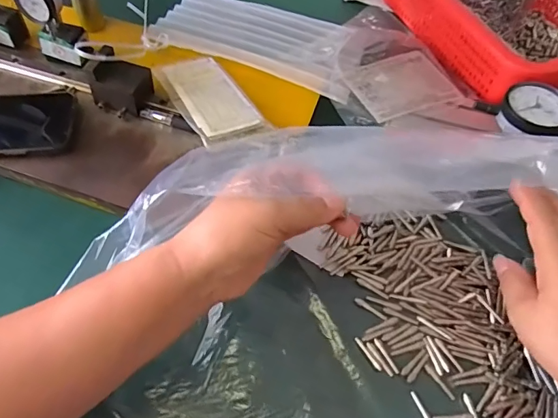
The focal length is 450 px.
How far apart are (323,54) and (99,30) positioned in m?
0.27

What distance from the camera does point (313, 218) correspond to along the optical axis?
1.021 ft

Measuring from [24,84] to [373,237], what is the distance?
1.287 feet

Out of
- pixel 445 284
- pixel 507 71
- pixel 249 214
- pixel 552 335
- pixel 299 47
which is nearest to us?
pixel 249 214

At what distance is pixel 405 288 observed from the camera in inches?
15.62

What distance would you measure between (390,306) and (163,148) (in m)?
0.26

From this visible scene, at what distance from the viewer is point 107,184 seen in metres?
0.41

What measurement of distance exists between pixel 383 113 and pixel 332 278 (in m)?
0.19

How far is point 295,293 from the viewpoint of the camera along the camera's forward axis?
388 mm

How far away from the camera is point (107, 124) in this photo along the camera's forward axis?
448 mm

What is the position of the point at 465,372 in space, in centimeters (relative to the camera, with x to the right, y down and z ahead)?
(14.2, 12.5, 36.5)

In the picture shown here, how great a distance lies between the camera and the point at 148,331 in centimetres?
27.5

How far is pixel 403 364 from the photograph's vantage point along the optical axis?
1.192ft

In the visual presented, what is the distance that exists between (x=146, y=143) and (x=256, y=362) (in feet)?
0.79

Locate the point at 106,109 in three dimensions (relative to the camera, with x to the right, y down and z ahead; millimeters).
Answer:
(-182, -104, 457)

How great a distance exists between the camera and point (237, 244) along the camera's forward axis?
0.28 meters

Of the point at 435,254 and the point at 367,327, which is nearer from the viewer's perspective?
the point at 367,327

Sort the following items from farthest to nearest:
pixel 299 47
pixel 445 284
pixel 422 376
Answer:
pixel 299 47, pixel 445 284, pixel 422 376

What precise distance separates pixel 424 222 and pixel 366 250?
0.07 metres

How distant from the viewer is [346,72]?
0.52 m

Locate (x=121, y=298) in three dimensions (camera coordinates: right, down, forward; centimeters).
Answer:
(-9.4, 5.3, 26.4)

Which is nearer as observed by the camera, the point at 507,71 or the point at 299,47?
the point at 507,71

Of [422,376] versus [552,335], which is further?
[422,376]
